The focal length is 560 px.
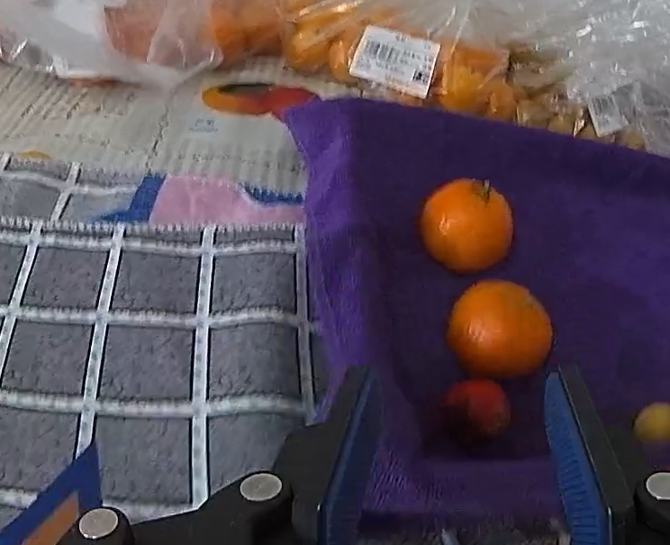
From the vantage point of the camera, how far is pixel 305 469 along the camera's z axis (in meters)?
0.084

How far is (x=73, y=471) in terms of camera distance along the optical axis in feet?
0.543

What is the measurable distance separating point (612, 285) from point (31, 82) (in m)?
0.376

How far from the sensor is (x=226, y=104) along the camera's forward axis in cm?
32.1

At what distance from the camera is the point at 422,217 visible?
0.249 metres

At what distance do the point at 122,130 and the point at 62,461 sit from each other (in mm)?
188

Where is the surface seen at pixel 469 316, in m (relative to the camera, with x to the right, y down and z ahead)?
(0.051, 0.017, 0.205)

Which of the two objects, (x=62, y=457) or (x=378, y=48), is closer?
(x=62, y=457)

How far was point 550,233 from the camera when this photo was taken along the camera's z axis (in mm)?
288

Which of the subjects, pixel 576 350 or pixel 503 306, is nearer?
pixel 503 306

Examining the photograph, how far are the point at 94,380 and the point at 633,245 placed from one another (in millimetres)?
291

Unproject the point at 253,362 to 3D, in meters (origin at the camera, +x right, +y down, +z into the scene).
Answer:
(-0.031, 0.033, 0.203)

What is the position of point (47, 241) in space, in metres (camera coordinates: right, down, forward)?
(-0.133, -0.012, 0.229)

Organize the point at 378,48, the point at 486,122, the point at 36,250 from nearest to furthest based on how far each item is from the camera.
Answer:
the point at 36,250 < the point at 486,122 < the point at 378,48

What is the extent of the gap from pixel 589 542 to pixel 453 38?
329mm

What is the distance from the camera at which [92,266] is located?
0.740ft

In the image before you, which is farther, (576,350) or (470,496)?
(576,350)

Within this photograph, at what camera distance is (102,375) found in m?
0.194

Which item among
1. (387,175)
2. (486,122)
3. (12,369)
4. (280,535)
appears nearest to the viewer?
(280,535)

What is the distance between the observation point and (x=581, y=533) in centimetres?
7.3

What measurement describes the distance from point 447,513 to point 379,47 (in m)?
0.294

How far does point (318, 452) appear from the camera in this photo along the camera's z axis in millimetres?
88

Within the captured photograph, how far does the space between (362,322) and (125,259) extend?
0.371 feet
